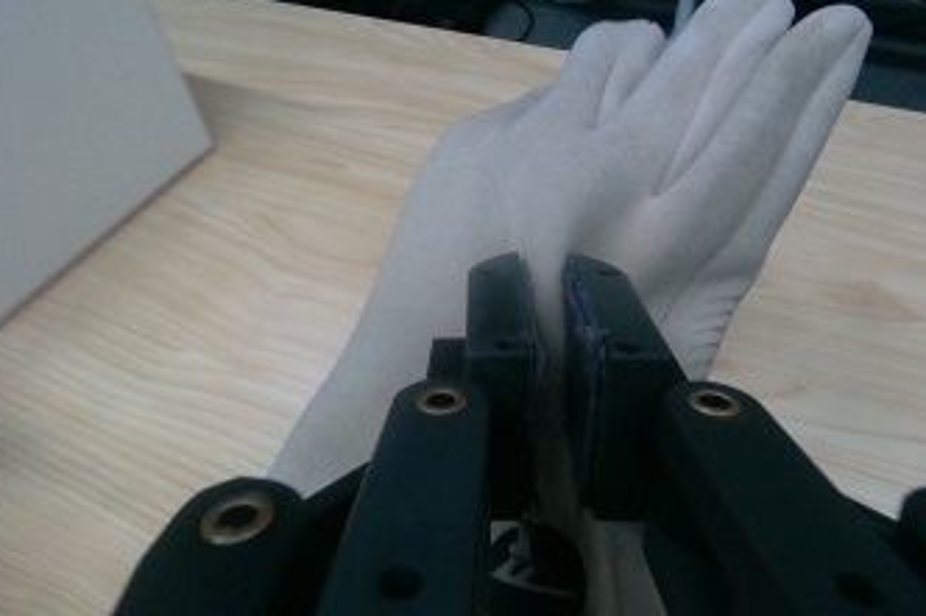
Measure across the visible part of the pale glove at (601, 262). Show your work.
True span ~ 7.8 cm
Opposite edges: (425, 172), (727, 327)
Span in the image = sqrt((727 - 425)**2 + (327 - 172)**2) = 339 px
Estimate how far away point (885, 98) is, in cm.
143.4
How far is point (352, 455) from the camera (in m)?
0.110
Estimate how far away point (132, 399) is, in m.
0.283
